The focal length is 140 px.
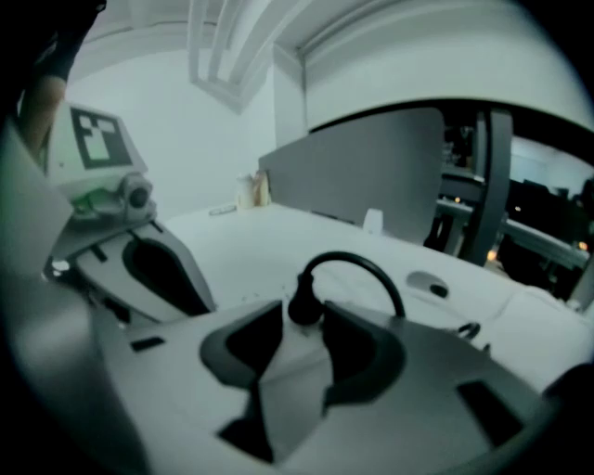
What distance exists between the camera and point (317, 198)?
434 millimetres

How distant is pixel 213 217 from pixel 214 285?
48.1 centimetres

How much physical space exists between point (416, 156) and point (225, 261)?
39.3cm

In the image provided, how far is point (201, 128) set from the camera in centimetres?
95.4

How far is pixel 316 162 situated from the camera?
383 mm

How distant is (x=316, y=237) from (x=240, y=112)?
5.070 ft

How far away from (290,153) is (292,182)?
0.108 metres

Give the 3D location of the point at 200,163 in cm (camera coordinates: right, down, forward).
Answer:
(-94.7, -66.4, 106.0)

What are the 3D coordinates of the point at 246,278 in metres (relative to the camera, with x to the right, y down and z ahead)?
(-0.083, 0.067, 0.198)

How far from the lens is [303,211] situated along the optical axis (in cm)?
51.1

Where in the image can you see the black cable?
(362, 263)

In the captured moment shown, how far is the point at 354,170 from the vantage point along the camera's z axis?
0.296 metres

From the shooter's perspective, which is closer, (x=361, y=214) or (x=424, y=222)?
(x=424, y=222)

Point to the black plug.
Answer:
(302, 305)

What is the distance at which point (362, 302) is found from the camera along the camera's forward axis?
14.9cm

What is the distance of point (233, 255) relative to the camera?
0.262 m

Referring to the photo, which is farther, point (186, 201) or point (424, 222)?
point (186, 201)

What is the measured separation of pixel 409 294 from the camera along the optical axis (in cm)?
14.4
